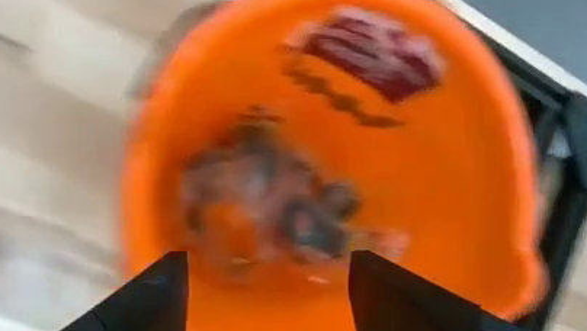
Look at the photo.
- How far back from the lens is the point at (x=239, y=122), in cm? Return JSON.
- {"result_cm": 27.0}
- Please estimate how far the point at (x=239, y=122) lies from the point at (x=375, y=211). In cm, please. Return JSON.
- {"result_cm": 9.2}
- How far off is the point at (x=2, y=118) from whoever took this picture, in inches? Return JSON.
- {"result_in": 9.7}
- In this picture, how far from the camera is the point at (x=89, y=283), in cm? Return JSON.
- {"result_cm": 26.2}
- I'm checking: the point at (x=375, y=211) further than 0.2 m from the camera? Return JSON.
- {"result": true}
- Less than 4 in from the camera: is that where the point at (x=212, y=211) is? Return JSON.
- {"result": false}
